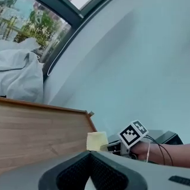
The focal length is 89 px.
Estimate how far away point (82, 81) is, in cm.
55.9
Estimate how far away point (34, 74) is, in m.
0.411
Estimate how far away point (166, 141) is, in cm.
59.0
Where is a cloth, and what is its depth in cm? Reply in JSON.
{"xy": [96, 140], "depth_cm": 38.3}
